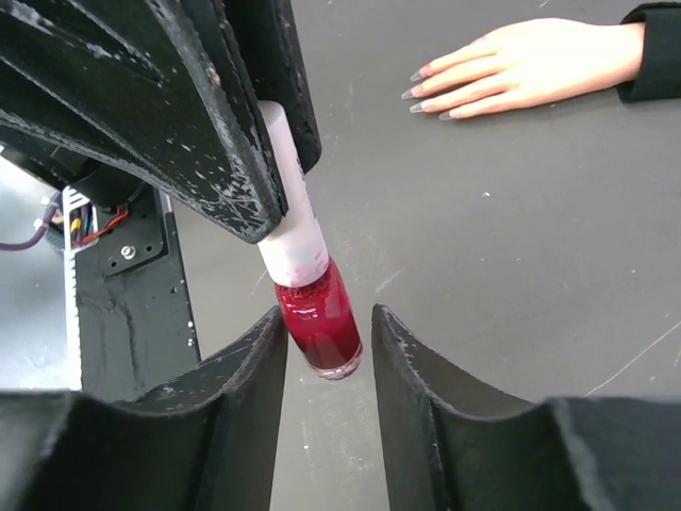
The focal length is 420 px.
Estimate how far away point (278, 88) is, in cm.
8.2
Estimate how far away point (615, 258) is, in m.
0.316
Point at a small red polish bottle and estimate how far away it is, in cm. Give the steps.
Pixel: (311, 292)
Edges: (260, 254), (320, 233)
Apparent span = sqrt((320 - 260)^2 + (254 - 233)^2) = 64 px
Actual span ≈ 1.5 cm
Depth = focal length * actual span / apparent span = 420 * 1.5 / 64 = 9.8 cm
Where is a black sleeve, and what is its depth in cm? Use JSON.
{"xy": [658, 80], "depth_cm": 33.2}
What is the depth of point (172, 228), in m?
0.424
